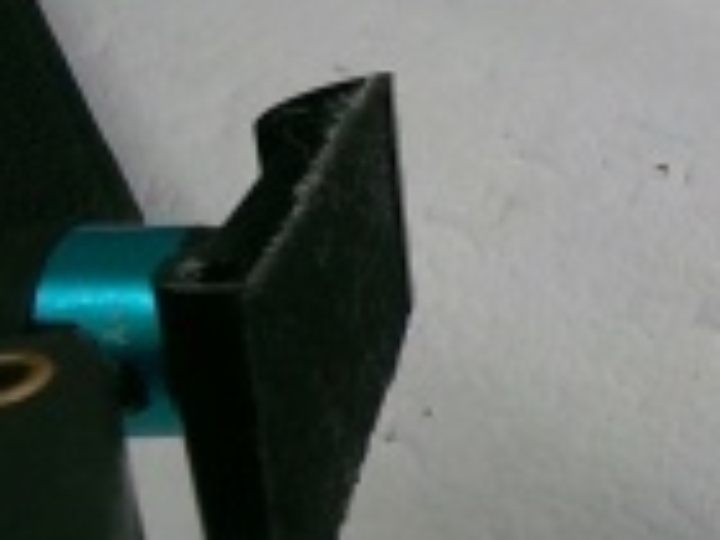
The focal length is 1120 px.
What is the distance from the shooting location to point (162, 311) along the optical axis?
7.9cm

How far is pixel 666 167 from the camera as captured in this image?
0.583 ft

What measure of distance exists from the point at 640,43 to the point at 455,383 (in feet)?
0.256

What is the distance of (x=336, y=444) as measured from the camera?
0.307 feet

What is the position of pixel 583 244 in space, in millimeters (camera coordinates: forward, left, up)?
(170, -34, 4)

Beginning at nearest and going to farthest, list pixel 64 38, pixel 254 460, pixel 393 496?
pixel 254 460, pixel 393 496, pixel 64 38

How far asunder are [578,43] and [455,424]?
3.17 inches

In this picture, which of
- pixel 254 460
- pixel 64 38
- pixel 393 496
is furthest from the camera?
pixel 64 38

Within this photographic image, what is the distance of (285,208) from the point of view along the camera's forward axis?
8.7 centimetres

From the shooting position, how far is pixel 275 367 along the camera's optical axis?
3.22 inches

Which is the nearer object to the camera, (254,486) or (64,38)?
(254,486)

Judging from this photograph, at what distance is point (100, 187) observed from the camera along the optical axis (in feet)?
0.542

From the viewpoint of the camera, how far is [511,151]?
0.604 ft

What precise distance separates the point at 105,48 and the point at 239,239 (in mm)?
140

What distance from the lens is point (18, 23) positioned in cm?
19.1

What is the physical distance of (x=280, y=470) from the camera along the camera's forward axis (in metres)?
0.082

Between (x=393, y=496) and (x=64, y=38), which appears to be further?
(x=64, y=38)

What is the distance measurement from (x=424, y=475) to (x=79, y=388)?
0.082 m

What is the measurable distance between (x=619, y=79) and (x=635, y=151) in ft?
0.059

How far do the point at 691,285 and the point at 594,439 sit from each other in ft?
0.098

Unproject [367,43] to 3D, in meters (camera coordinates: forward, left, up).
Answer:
(0.206, -0.002, 0.041)

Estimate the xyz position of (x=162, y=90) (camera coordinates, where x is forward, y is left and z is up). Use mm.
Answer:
(205, 33, 31)
